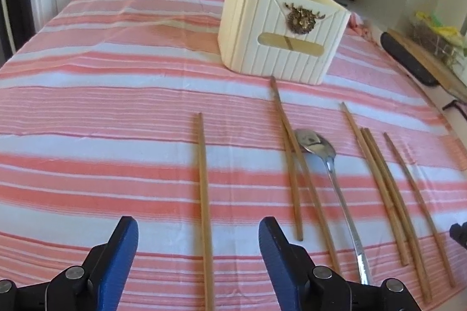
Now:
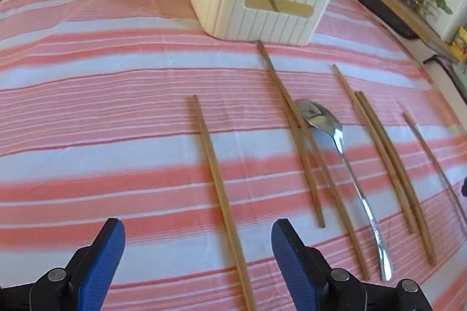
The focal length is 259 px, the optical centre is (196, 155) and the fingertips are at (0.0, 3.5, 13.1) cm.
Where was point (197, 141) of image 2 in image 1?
[193, 149]
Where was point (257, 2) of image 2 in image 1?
[269, 39]
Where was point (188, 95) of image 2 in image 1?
[195, 112]
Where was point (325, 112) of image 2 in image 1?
[324, 141]
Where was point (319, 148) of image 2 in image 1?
[310, 171]
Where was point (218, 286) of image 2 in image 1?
[181, 270]
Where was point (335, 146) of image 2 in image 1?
[327, 172]
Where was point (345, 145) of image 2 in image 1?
[338, 172]
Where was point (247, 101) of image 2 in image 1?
[248, 123]
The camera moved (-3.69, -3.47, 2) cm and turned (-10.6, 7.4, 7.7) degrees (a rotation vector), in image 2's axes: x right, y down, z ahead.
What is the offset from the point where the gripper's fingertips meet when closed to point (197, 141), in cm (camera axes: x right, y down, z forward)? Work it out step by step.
In image 1: (193, 149)
Lens distortion: small
Corrected for the turn = (193, 149) rotated by (10.6, -7.4, -7.7) degrees = (155, 103)
Parallax in x = 155 - 197 = -42 px
Pixels from centre = 155 - 196 = -41 px
Depth = (focal length * move right - pixels from centre * move ahead) / parallax = (259 * (-3.69) - (-41) * 2) / (-42) = (-955.71 - (-82)) / (-42) = -873.71 / (-42) = 20.8 cm
Right of the camera = (x - centre x) * depth / focal length = (197 - 196) * 20.8 / 259 = 0.1 cm
Down from the camera = (y - centre y) * depth / focal length = (141 - 155) * 20.8 / 259 = -1.1 cm
Offset = (right, down, depth) - fingertips = (0.1, -1.1, 20.8) - (0.0, 3.5, 13.1) = (0.1, -4.6, 7.7) cm
Between the fingers? no
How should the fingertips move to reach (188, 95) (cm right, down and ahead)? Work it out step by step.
In image 1: (195, 112)
Lens distortion: small
Corrected for the turn = (195, 112) rotated by (10.6, -7.4, -7.7) degrees = (151, 63)
Parallax in x = 151 - 188 = -37 px
Pixels from centre = 151 - 196 = -45 px
Depth = (focal length * move right - pixels from centre * move ahead) / parallax = (259 * (-3.69) - (-45) * 2) / (-37) = (-955.71 - (-90)) / (-37) = -865.71 / (-37) = 23.4 cm
Right of the camera ≈ -0.7 cm
Down from the camera ≈ -5.6 cm
Offset = (right, down, depth) - fingertips = (-0.7, -5.6, 23.4) - (0.0, 3.5, 13.1) = (-0.7, -9.1, 10.3) cm
Between the fingers? no
